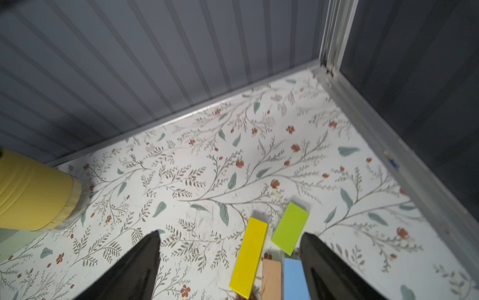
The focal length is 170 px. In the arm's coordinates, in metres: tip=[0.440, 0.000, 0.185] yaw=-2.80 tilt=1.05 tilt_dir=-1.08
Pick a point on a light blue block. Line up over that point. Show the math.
Light blue block: pixel (295, 284)
Going straight down, the gripper lands at: (265, 254)
Error right in the image ≈ 0.035 m
Error up in the image ≈ -0.030 m
Image right, in the arm's axes = (cos(yaw), sin(yaw)) = (cos(-2.80), sin(-2.80)) = (-0.942, -0.335)
Image up, in the arm's axes = (-sin(yaw), cos(yaw)) = (0.335, -0.942)
Move = error right × image right + error up × image up = 0.035 × (-0.942, -0.335) + (-0.030) × (0.335, -0.942) = (-0.043, 0.017) m
New position = tip + move = (0.440, 0.000) + (-0.043, 0.017) = (0.397, 0.017) m
Distance to move = √((-0.043)² + 0.017²) = 0.046 m
Lined up to begin with (within 0.02 m)? 0.046 ≥ 0.02, so no
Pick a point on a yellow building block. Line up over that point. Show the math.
Yellow building block: pixel (243, 275)
Going straight down, the gripper lands at: (265, 254)
Error right in the image ≈ -0.031 m
Error up in the image ≈ -0.023 m
Image right, in the arm's axes = (cos(yaw), sin(yaw)) = (cos(-2.80), sin(-2.80)) = (-0.942, -0.335)
Image up, in the arm's axes = (-sin(yaw), cos(yaw)) = (0.335, -0.942)
Move = error right × image right + error up × image up = -0.031 × (-0.942, -0.335) + (-0.023) × (0.335, -0.942) = (0.021, 0.032) m
New position = tip + move = (0.440, 0.000) + (0.021, 0.032) = (0.461, 0.032) m
Distance to move = √(0.021² + 0.032²) = 0.038 m
Lined up to begin with (within 0.02 m)? 0.038 ≥ 0.02, so no
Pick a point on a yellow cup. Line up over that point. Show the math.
Yellow cup: pixel (40, 192)
Going straight down, the gripper lands at: (265, 254)
Error right in the image ≈ -0.376 m
Error up in the image ≈ 0.085 m
Image right, in the arm's axes = (cos(yaw), sin(yaw)) = (cos(-2.80), sin(-2.80)) = (-0.942, -0.335)
Image up, in the arm's axes = (-sin(yaw), cos(yaw)) = (0.335, -0.942)
Move = error right × image right + error up × image up = -0.376 × (-0.942, -0.335) + 0.085 × (0.335, -0.942) = (0.383, 0.046) m
New position = tip + move = (0.440, 0.000) + (0.383, 0.046) = (0.823, 0.046) m
Distance to move = √(0.383² + 0.046²) = 0.386 m
Lined up to begin with (within 0.02 m)? 0.386 ≥ 0.02, so no
